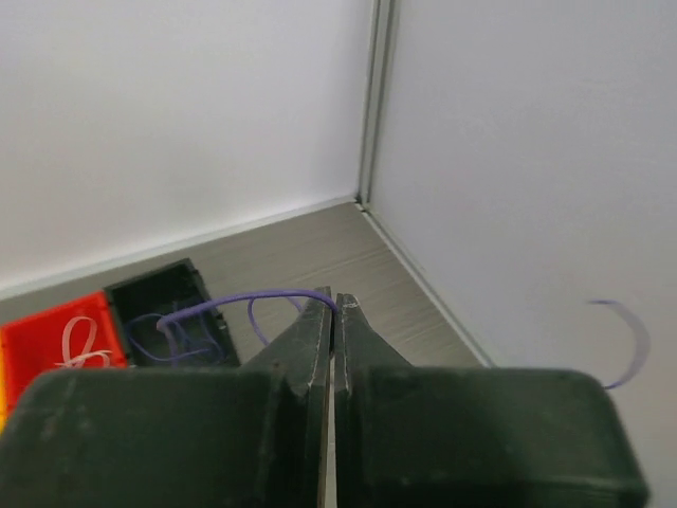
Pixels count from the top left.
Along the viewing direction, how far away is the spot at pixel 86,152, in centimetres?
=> Maybe 58.4 cm.
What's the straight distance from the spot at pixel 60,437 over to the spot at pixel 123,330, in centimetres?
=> They're about 54.5 cm apart.
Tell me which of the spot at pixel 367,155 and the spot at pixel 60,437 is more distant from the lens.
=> The spot at pixel 367,155 is more distant.
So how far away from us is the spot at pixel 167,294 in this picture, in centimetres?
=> 60.5 cm from the camera.
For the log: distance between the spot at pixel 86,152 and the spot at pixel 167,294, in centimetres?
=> 23.2 cm
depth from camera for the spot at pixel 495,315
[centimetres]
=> Roughly 61.1 cm from the viewpoint.
